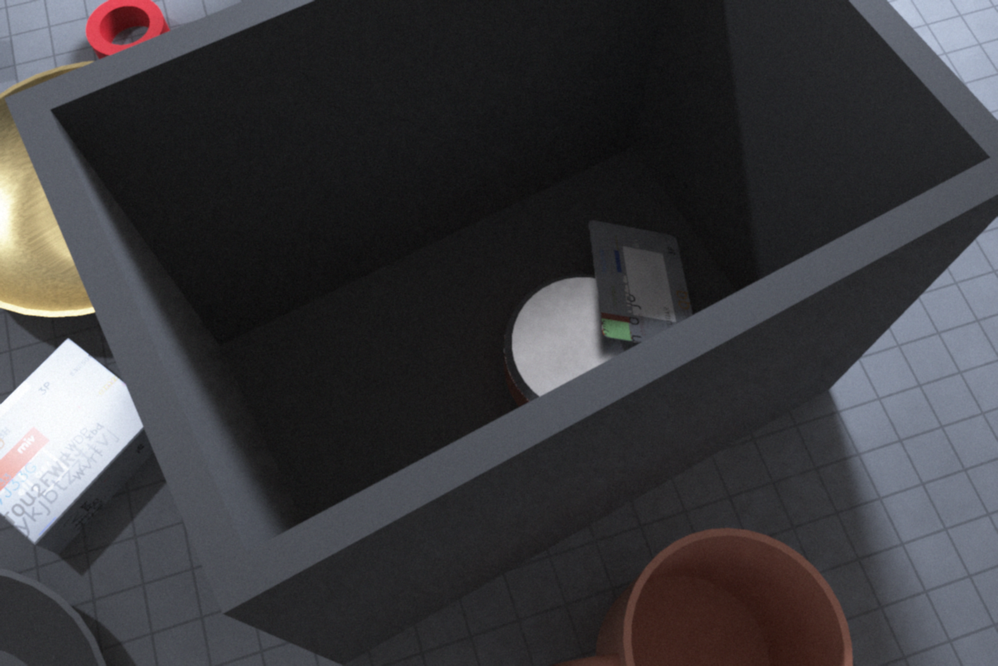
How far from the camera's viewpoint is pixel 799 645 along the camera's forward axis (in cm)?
41.2

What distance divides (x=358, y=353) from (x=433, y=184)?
105mm

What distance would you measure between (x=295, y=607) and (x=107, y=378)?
0.246 m

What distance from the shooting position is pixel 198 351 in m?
0.404

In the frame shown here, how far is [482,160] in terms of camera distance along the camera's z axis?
1.642ft

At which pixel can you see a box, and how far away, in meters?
(66,447), 0.475 meters

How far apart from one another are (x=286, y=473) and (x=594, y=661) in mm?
204

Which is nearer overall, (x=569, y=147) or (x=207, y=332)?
(x=207, y=332)

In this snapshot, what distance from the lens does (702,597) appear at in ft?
1.543

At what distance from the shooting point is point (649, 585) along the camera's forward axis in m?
0.473

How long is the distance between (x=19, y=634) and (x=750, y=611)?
0.362m

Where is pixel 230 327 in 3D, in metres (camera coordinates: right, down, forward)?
(-0.148, -0.003, 0.514)

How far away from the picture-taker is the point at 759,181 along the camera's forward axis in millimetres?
461

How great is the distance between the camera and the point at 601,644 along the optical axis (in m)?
0.440

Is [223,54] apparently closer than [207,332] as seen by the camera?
Yes

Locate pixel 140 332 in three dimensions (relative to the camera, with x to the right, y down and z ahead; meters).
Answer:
(-0.113, 0.000, 0.292)

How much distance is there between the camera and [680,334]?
29.2 cm

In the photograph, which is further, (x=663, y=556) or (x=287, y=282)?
(x=287, y=282)
